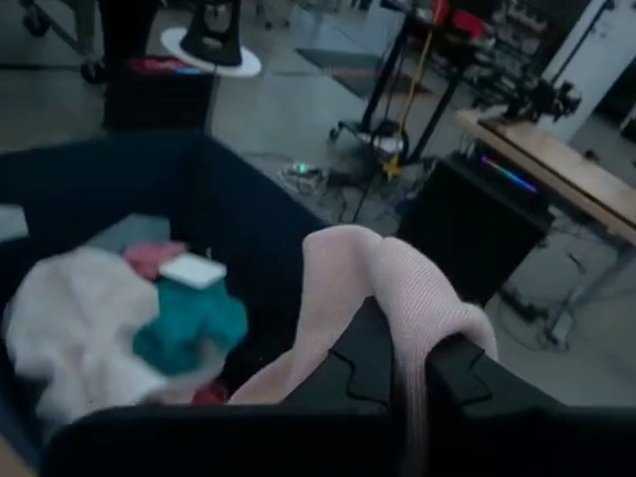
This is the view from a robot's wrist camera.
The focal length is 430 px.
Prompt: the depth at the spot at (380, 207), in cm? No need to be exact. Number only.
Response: 253

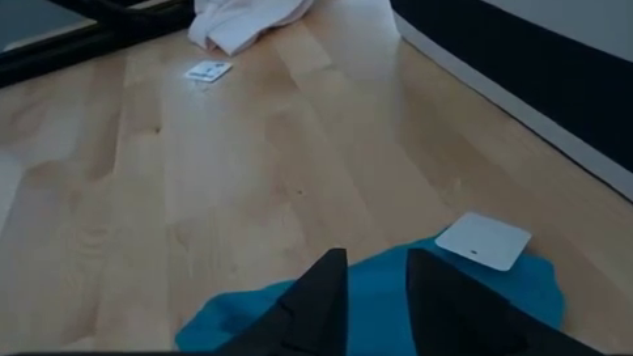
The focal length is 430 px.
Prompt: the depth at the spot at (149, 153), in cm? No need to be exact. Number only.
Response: 38

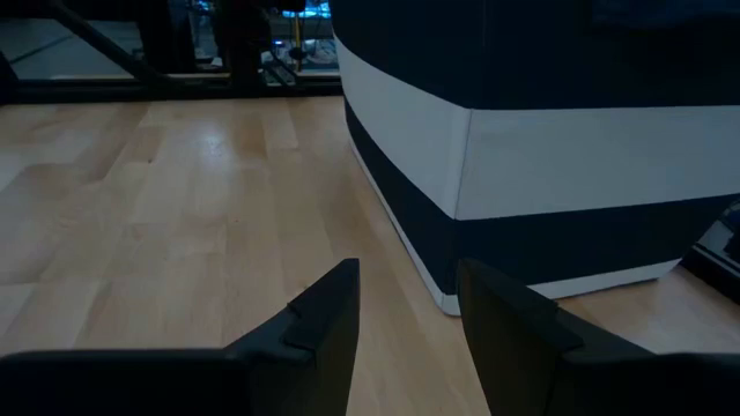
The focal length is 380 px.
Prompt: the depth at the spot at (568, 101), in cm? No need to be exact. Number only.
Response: 18

